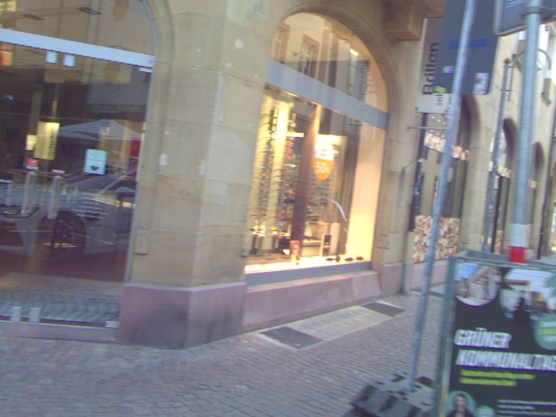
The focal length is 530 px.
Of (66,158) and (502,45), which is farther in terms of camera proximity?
(66,158)

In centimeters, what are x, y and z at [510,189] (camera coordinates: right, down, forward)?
(648, -50, 1417)

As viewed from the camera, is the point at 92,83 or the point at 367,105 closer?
the point at 367,105

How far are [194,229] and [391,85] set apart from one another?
4128 millimetres

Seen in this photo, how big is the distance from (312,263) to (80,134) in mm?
13887

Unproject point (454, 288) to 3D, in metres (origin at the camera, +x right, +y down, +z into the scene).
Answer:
(3.25, 1.40, 9.49)

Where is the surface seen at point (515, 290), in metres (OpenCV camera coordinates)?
(4.69, 1.56, 10.13)

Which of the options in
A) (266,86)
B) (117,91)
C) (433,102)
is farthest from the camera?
(117,91)

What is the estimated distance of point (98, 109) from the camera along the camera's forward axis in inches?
689

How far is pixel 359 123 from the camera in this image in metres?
8.10

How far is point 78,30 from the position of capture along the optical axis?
743 centimetres

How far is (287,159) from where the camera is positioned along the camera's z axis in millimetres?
6022

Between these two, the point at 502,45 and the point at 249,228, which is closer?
the point at 502,45

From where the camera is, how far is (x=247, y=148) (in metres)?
4.80

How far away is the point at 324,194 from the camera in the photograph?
336 inches

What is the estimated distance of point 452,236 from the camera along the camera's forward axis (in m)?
10.6

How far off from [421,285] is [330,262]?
2557 mm

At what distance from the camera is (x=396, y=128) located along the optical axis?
7486 mm

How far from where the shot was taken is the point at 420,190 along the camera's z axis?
7950 mm

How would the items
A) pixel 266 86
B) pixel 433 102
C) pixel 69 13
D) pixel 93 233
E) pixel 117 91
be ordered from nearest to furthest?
pixel 266 86
pixel 69 13
pixel 433 102
pixel 93 233
pixel 117 91

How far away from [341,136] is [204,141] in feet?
14.1

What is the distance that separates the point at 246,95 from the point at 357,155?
3.76 meters

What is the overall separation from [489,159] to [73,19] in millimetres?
8687
